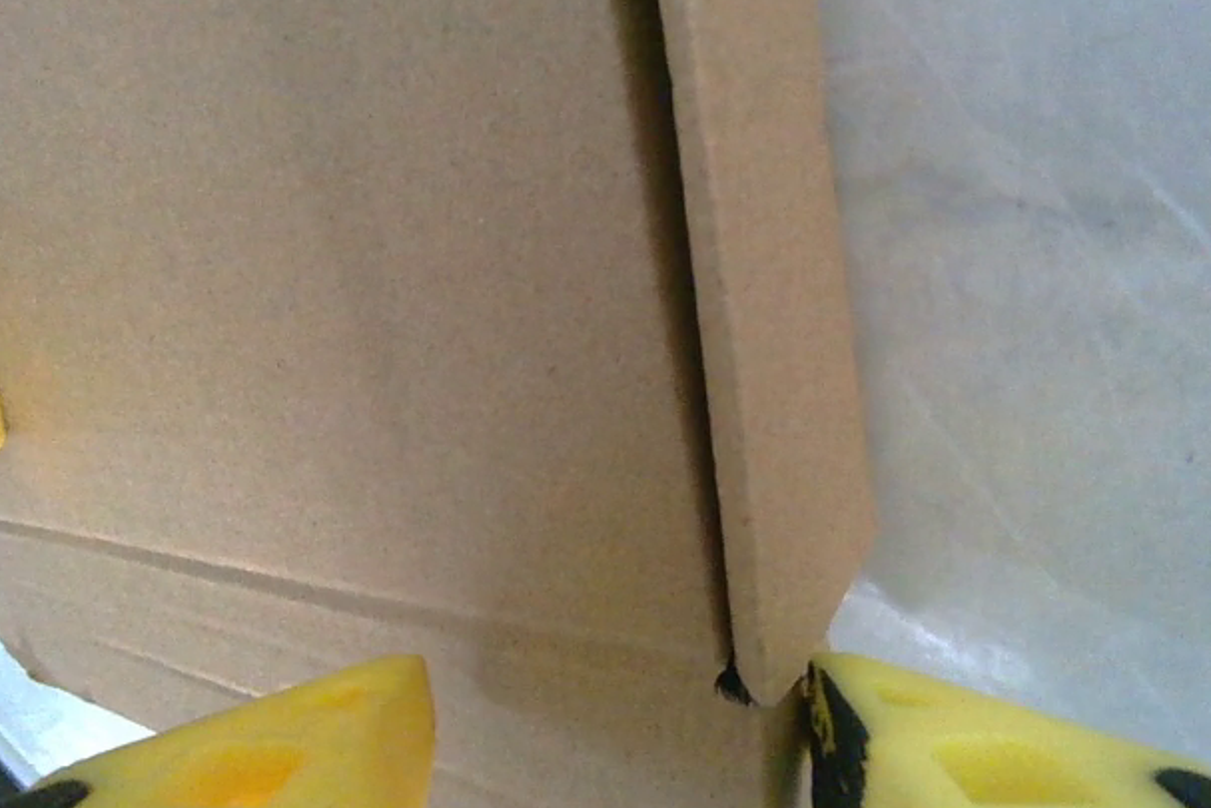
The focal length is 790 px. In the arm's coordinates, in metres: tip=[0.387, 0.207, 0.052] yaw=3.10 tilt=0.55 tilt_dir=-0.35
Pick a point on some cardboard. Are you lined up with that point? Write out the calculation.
Cardboard: pixel (338, 328)
Where the gripper would land: (623, 685)
Offset right in the picture ≈ -0.045 m
Offset up in the picture ≈ 0.040 m
Picture right, in the arm's axes = (cos(yaw), sin(yaw)) = (cos(3.10), sin(3.10)) = (-0.999, 0.042)
Picture up, in the arm's axes = (-sin(yaw), cos(yaw)) = (-0.042, -0.999)
Move = offset right × picture right + offset up × picture up = -0.045 × (-0.999, 0.042) + 0.040 × (-0.042, -0.999) = (0.043, -0.042) m
Goal = tip + move = (0.387, 0.207) + (0.043, -0.042) = (0.430, 0.165) m
Length of the move = √(0.043² + (-0.042)²) = 0.060 m
Lined up (within 0.02 m)? 0.060 ≥ 0.02, so no
